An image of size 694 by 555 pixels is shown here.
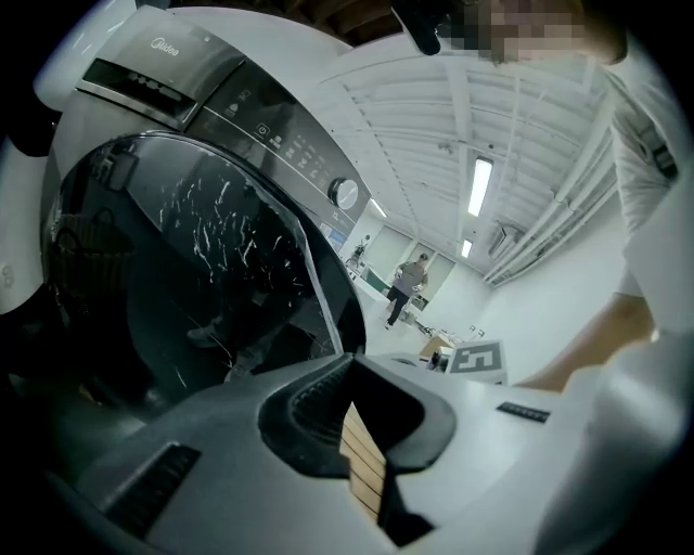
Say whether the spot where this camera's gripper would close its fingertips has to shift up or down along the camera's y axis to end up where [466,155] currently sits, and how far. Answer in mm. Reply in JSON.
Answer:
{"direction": "up", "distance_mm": 1500}

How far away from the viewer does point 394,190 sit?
12.799 ft

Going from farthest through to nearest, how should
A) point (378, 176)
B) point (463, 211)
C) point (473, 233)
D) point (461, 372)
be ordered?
point (378, 176) > point (473, 233) > point (463, 211) > point (461, 372)

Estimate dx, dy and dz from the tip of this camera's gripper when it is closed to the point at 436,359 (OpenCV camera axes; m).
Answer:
(0.100, 0.050, 0.068)

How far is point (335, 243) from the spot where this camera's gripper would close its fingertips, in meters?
0.331

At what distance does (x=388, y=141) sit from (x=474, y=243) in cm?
308.8

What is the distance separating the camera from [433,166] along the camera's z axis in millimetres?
2265

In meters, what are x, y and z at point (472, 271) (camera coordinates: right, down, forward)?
(3.762, -0.158, 4.352)

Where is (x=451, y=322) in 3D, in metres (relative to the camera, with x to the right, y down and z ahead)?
(3.025, 1.363, 4.319)

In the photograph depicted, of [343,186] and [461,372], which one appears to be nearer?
[461,372]

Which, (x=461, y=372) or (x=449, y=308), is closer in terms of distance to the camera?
(x=461, y=372)

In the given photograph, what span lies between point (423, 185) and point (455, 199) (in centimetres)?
72.7

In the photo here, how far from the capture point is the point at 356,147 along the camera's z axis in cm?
298.8

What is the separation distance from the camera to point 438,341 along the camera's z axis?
2.161 metres

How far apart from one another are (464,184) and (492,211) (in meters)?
0.823

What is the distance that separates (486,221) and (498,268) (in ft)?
4.503

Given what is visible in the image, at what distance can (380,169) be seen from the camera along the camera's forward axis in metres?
3.338

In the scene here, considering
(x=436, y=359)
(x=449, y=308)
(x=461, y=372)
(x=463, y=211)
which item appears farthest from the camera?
(x=449, y=308)

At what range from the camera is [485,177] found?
137.7cm

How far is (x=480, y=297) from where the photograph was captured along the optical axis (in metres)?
4.102

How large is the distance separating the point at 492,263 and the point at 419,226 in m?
2.440

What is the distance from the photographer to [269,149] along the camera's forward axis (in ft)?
0.619

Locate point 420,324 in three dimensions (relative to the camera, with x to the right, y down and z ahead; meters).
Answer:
(2.112, 1.441, 4.586)

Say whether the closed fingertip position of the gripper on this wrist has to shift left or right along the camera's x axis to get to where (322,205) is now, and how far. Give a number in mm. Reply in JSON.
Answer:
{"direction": "left", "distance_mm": 63}

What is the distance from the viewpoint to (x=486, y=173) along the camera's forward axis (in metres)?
1.324

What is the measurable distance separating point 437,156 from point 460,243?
2805 millimetres

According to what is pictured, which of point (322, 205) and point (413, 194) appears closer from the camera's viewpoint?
point (322, 205)
